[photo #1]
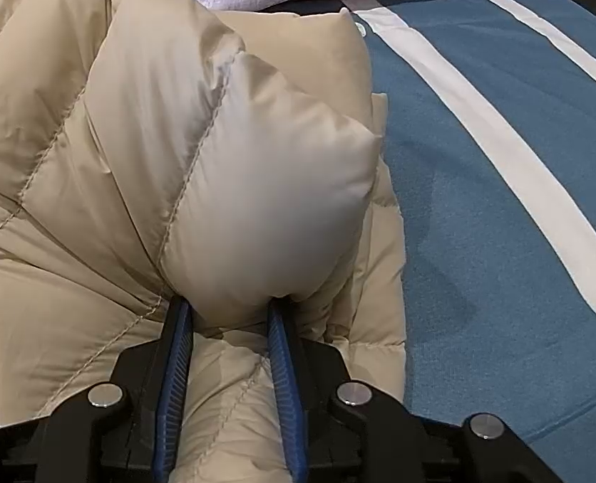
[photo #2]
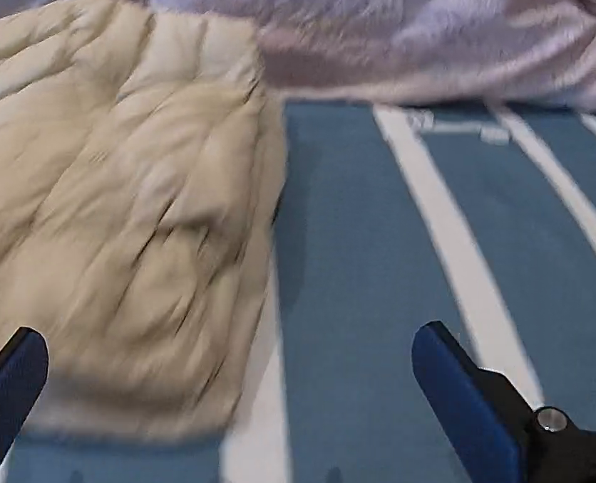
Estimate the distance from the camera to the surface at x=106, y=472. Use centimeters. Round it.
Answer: 16
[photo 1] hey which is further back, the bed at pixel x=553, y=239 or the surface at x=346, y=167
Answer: bed at pixel x=553, y=239
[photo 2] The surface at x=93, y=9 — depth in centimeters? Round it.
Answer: 25
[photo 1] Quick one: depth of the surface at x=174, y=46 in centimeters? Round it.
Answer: 8
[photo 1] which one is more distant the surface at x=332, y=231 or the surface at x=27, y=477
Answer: surface at x=332, y=231
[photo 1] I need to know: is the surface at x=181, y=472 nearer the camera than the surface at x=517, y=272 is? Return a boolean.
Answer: True
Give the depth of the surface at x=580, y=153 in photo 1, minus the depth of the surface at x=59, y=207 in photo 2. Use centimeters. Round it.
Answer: 3
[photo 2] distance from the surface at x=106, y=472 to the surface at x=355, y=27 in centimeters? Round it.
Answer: 39
